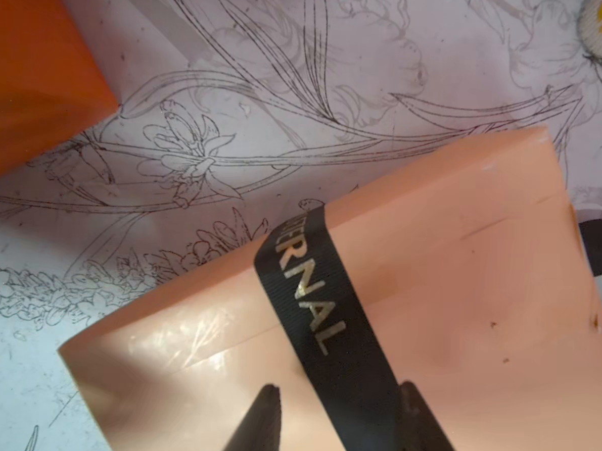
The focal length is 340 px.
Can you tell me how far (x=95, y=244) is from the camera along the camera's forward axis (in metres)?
0.18

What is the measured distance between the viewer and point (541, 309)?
0.10 meters

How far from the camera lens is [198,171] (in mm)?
168

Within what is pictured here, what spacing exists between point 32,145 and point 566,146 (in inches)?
9.59

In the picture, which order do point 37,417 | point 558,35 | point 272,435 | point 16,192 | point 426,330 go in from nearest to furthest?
1. point 272,435
2. point 426,330
3. point 558,35
4. point 16,192
5. point 37,417

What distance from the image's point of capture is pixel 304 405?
0.12 m

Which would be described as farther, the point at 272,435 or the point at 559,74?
the point at 559,74

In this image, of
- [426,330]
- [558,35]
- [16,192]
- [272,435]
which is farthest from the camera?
[16,192]

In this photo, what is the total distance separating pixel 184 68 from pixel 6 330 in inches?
5.97

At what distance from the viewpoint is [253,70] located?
0.16m

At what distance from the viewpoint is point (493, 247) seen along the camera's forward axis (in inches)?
3.97

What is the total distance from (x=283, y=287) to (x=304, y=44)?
0.347ft

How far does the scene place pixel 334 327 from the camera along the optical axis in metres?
0.11

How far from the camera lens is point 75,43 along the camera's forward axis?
0.15m

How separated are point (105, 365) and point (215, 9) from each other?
0.453 ft

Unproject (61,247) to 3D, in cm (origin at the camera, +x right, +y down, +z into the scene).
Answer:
(-11.4, 0.9, 17.9)

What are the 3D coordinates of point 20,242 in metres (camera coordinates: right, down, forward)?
(-0.133, 0.007, 0.180)

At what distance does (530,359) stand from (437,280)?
0.134ft

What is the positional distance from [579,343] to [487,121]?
3.88 inches

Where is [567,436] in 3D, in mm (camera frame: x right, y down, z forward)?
(91, 67, 109)

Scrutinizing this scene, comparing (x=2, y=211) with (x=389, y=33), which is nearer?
(x=389, y=33)

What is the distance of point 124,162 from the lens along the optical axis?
169mm
